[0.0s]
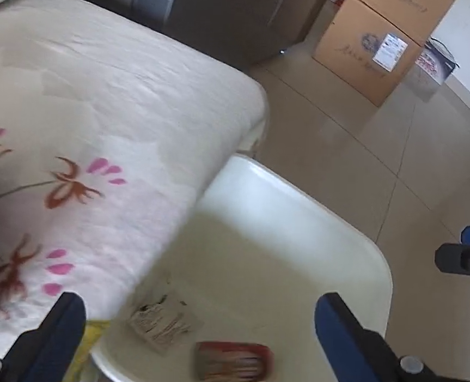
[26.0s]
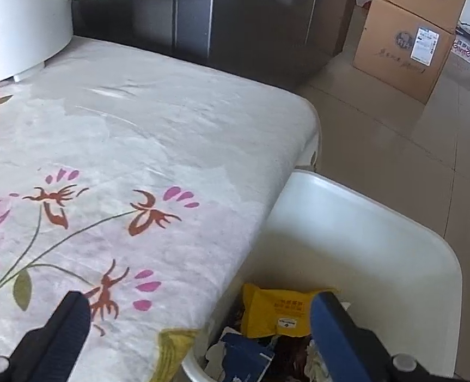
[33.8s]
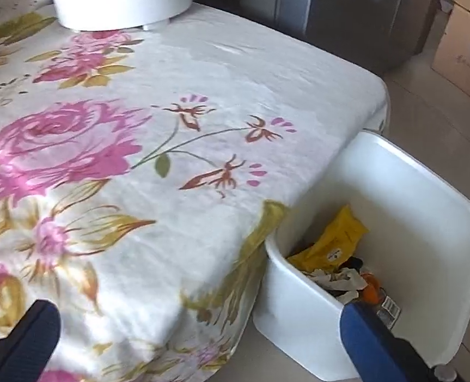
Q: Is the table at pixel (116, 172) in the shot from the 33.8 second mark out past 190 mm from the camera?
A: yes
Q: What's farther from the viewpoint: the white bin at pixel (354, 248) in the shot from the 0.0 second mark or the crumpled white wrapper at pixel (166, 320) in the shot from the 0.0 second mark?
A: The crumpled white wrapper is deeper.
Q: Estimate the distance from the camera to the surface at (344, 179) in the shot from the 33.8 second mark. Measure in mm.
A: Its depth is about 439 mm.
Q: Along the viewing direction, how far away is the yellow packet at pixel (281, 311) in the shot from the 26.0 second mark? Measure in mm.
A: It's roughly 402 mm from the lens.
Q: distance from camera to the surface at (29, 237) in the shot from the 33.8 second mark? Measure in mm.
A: The surface at (29, 237) in the shot from the 33.8 second mark sits about 216 mm away.
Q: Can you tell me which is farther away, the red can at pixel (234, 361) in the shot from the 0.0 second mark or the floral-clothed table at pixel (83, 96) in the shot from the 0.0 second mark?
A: The red can, I'd say.
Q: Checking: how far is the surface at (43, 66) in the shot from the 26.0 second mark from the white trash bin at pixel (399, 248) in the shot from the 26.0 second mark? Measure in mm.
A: I'd say 455 mm.
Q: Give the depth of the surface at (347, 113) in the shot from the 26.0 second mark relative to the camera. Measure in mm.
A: It's about 919 mm away.
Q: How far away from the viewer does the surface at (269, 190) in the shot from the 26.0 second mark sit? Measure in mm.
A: Roughly 238 mm from the viewpoint.
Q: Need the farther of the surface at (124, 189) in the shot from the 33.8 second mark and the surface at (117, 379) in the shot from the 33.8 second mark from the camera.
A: The surface at (124, 189) in the shot from the 33.8 second mark is the farther one.
